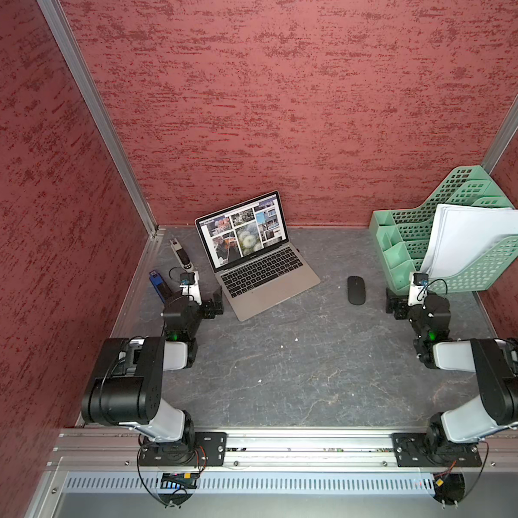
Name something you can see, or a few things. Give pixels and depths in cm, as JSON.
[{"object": "blue black stapler", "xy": [159, 285], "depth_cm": 101.6}, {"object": "beige black stapler", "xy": [183, 260], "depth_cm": 106.4}]
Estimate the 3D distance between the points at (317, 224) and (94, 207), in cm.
77.3
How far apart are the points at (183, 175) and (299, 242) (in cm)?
48.0
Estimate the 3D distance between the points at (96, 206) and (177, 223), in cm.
37.4
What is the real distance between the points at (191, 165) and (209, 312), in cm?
51.0
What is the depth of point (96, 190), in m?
0.91
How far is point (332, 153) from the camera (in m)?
1.01
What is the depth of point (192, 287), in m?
0.81
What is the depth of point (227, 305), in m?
1.01
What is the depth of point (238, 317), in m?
0.98
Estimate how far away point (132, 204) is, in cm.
114.2
